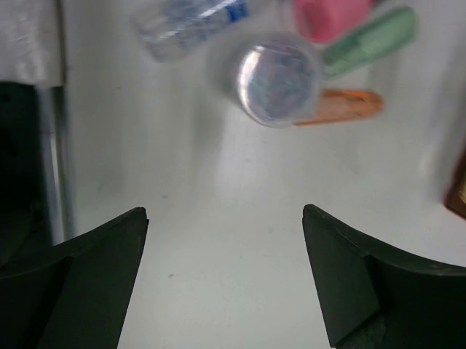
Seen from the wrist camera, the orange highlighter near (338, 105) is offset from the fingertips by 9 cm to the right.
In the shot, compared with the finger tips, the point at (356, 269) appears lower.
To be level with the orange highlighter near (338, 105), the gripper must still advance 12 cm.
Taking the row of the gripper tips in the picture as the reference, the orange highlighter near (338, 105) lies above it.
